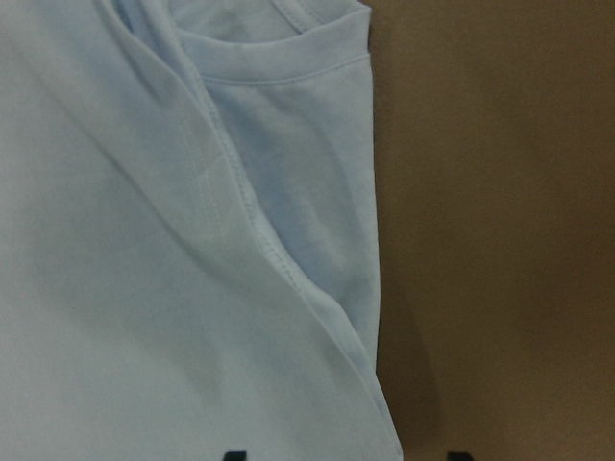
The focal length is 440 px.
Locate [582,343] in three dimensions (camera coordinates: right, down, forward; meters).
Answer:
(0.108, 0.045, 0.175)

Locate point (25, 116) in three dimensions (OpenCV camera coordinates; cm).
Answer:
(-13.7, -5.4, 21.4)

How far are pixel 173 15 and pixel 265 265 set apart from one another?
0.123m

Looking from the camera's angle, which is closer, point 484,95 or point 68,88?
point 484,95

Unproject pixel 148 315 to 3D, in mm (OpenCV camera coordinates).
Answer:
(-73, 39, 202)

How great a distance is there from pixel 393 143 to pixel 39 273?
0.575 feet

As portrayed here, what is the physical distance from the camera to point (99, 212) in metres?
0.206

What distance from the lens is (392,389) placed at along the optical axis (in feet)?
0.610

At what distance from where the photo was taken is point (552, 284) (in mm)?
177

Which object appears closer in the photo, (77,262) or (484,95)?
(484,95)

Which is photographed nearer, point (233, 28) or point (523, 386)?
point (523, 386)

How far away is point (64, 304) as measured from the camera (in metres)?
0.209

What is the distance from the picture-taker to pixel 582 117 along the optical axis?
0.176 meters

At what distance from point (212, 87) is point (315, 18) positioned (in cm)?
5.4

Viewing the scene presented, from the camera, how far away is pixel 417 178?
185 mm

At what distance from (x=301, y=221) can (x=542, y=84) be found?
0.369 ft

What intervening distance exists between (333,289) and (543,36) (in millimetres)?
134

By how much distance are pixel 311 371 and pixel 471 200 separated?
0.322 ft

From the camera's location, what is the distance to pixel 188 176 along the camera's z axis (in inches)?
7.71

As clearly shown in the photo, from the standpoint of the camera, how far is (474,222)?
182 millimetres

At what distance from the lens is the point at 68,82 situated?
20.8cm
